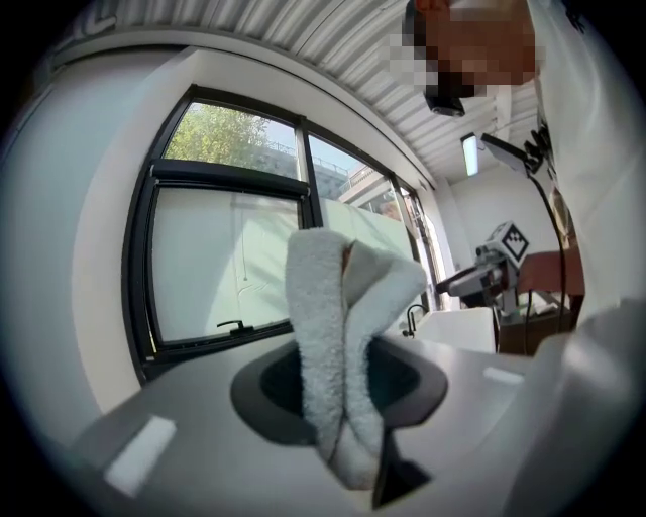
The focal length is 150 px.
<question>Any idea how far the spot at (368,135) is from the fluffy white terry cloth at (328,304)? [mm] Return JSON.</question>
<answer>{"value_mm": 1972}</answer>
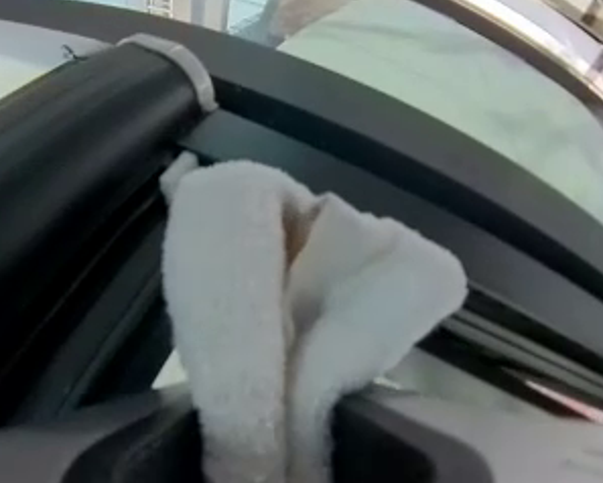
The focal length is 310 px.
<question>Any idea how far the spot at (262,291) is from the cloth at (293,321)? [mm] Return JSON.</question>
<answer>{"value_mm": 18}</answer>
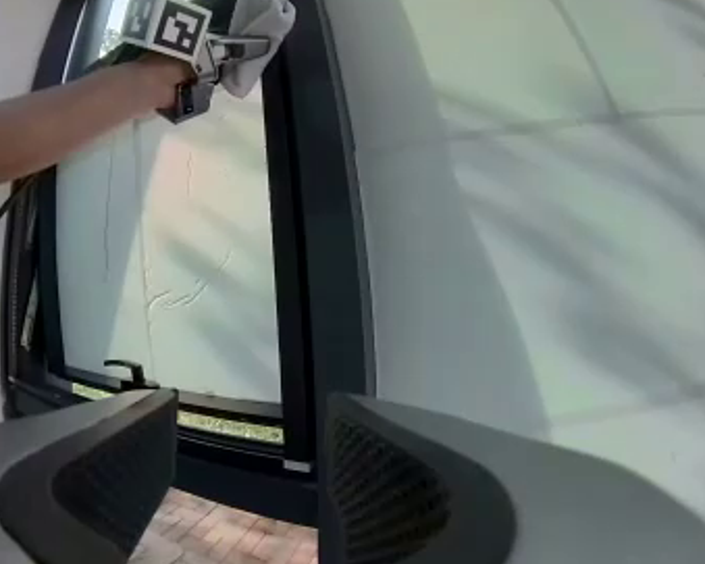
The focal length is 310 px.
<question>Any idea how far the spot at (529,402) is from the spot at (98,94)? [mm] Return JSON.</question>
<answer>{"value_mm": 650}</answer>
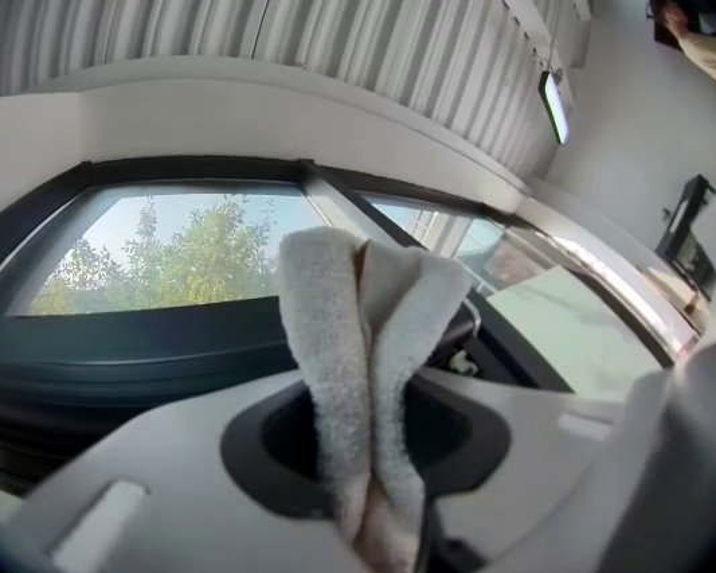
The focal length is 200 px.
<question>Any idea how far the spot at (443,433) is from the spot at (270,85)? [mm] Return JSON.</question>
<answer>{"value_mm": 1044}</answer>
